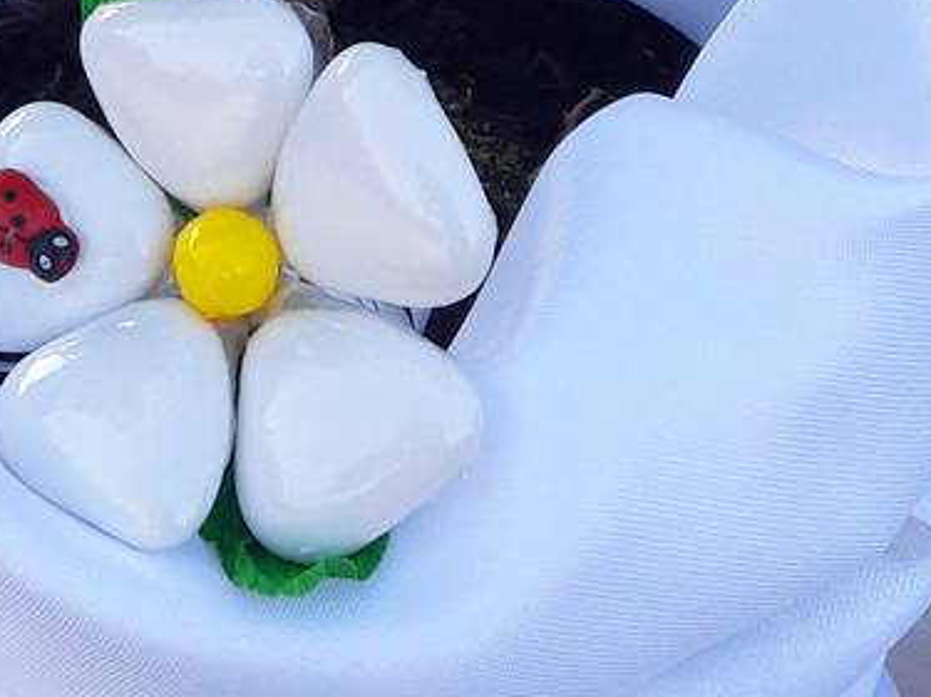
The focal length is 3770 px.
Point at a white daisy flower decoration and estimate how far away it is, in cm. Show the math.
Position in the image: (217, 284)
Edge pixels: (18, 110), (450, 477)
Size in the image = √((450 - 18)² + (477 - 110)²) = 567 px
True size ≈ 6.1 cm
Distance from the camera = focal length × true size / size in the image = 3770 × 6.1 / 567 = 40.6 cm
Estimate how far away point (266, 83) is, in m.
0.410
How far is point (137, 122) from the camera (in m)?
0.412
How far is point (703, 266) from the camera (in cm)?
40.2
